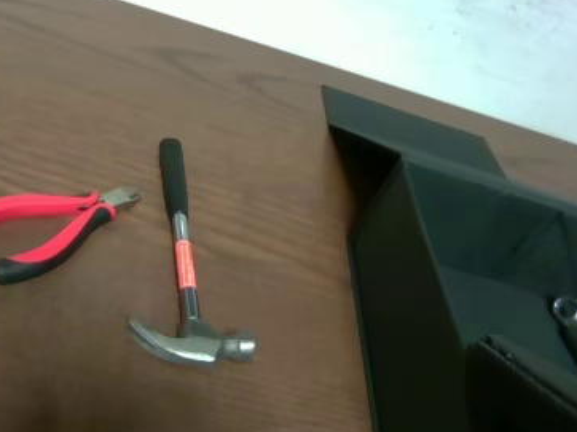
To drag a selection box from the center of the hammer located at <195, 349> to the center of the pliers located at <94, 206> in top-origin pixel coordinates, would the y displacement be negative or positive?

negative

Would you agree or disagree that, from the camera's view, the pliers located at <94, 206> is not on the gripper's right?

agree

Which arrow key, left or right, moves a cursor on this image from the pliers located at <94, 206> toward the hammer located at <195, 349>?

right

